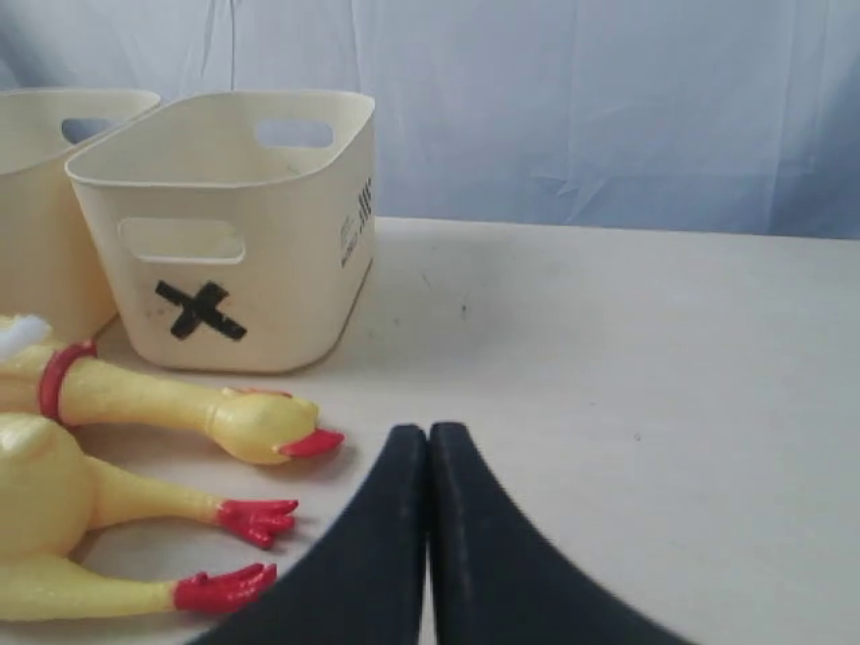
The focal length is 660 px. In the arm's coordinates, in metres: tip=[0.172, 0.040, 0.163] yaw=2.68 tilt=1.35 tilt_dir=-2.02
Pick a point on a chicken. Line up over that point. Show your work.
Chicken: pixel (61, 493)
Spot straight below the gripper: below the picture
Error right in the picture ≈ -0.175 m
Error up in the picture ≈ 0.131 m
Picture right, in the arm's axes = (cos(yaw), sin(yaw)) = (cos(2.68), sin(2.68)) = (-0.895, 0.445)
Picture up, in the arm's axes = (-sin(yaw), cos(yaw)) = (-0.445, -0.895)
Move = error right × picture right + error up × picture up = -0.175 × (-0.895, 0.445) + 0.131 × (-0.445, -0.895) = (0.098, -0.195) m
Goal = tip + move = (0.172, 0.040) + (0.098, -0.195) = (0.270, -0.155) m
Length of the move = √(0.098² + (-0.195)²) = 0.218 m
Lined up before the move (within 0.02 m)? 0.218 ≥ 0.02, so no
